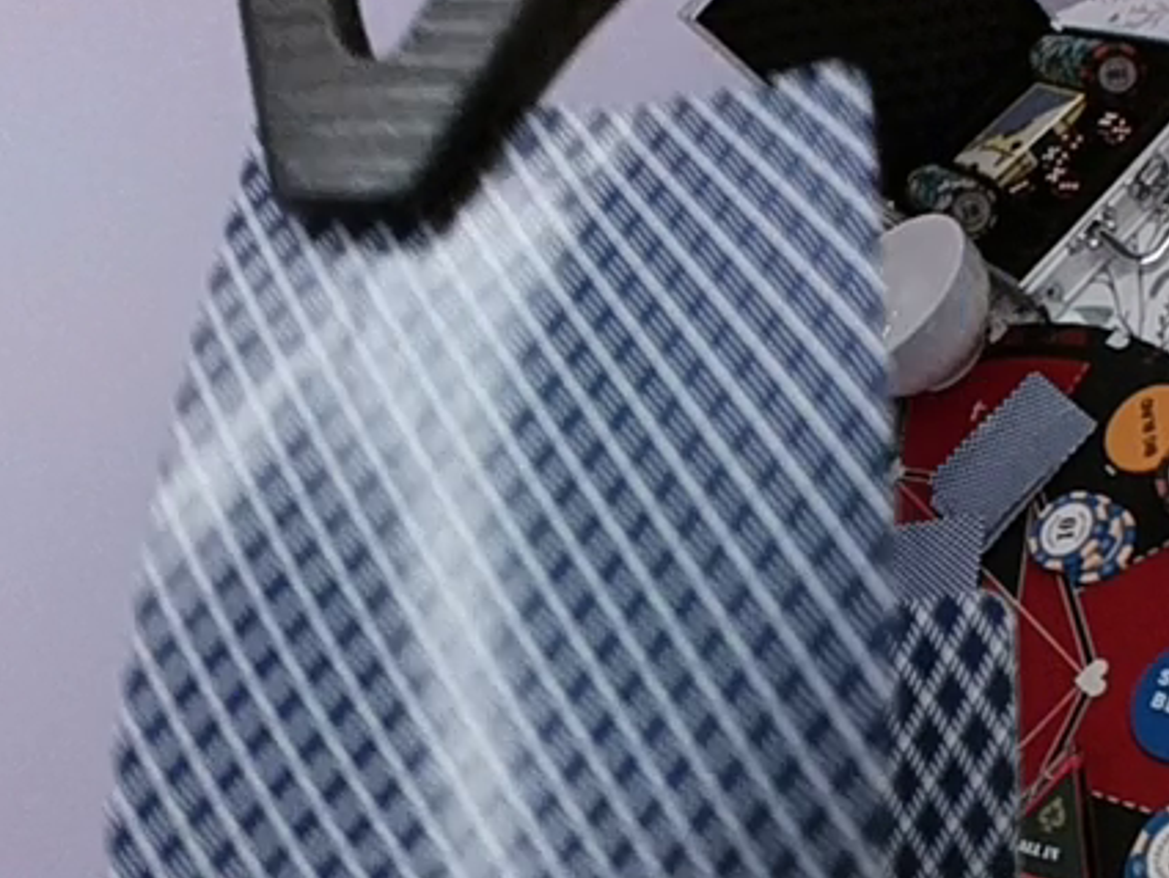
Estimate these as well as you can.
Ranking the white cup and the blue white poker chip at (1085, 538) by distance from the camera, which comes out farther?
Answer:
the white cup
